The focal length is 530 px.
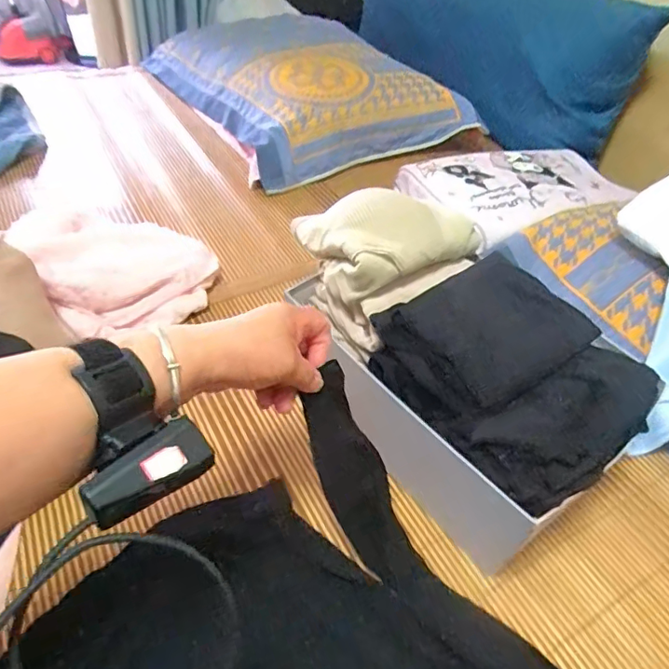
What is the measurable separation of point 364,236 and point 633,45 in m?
0.815

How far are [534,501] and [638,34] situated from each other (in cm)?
95.4

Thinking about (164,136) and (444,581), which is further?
(164,136)

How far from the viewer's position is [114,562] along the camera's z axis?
0.453m

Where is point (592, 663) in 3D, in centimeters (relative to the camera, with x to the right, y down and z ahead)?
(21.0, 26.9, 43.1)

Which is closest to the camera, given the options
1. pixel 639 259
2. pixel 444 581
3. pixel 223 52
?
pixel 444 581

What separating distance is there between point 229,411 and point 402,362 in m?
0.166

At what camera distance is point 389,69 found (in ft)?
3.291

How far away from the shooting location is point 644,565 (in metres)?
0.493

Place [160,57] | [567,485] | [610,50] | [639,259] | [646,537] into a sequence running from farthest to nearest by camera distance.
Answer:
[160,57] → [610,50] → [639,259] → [646,537] → [567,485]

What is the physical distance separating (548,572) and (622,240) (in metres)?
0.443

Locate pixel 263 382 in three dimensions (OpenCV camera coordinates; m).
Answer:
(-0.048, 0.033, 0.358)

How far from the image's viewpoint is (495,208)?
2.638 feet

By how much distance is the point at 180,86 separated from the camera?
1188mm

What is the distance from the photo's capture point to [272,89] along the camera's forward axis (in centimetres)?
97.5

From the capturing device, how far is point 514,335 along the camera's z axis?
19.31 inches

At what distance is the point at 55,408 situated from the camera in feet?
0.892

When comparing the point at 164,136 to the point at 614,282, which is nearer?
the point at 614,282

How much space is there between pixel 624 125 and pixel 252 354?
42.99 inches

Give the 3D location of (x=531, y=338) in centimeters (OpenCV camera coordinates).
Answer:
(18.3, 0.4, 49.1)

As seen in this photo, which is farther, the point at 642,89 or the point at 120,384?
the point at 642,89

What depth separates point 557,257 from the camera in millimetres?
724

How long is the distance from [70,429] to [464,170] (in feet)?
2.519
